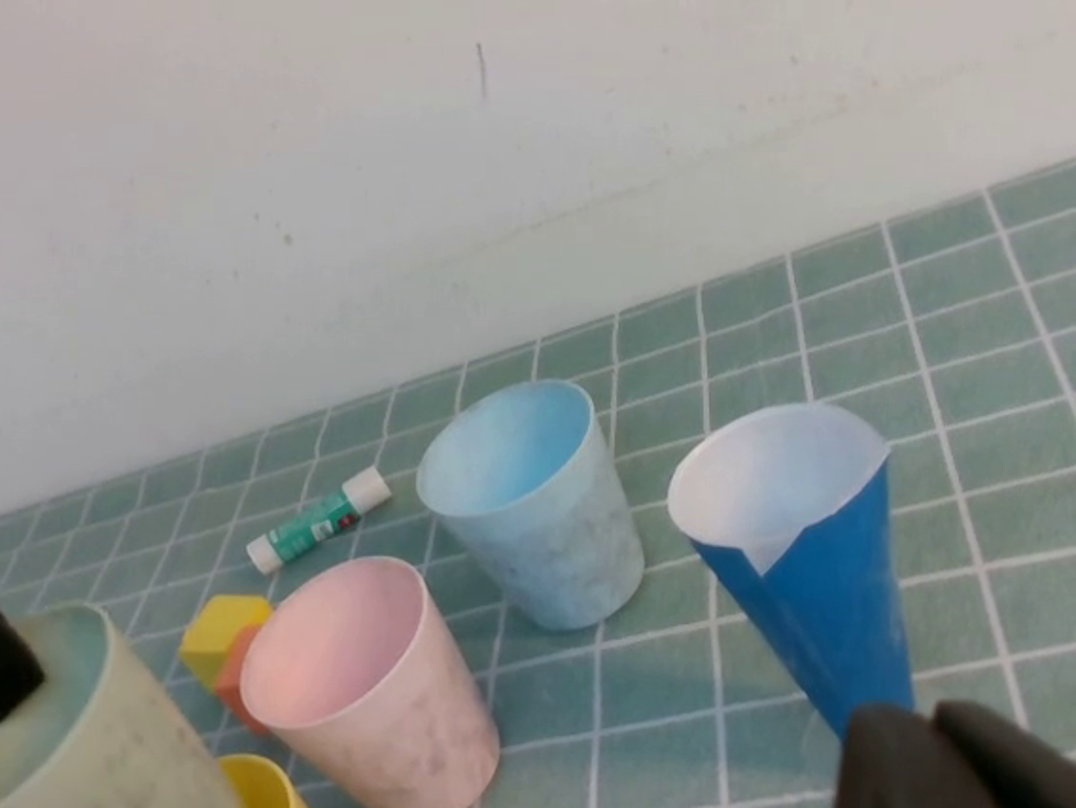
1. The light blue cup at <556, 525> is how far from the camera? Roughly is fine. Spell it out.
eighteen inches
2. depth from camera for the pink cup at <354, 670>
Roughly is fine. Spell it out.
nineteen inches
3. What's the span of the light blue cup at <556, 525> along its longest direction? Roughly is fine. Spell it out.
four inches
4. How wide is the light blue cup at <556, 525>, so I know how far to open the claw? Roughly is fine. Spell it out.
three inches
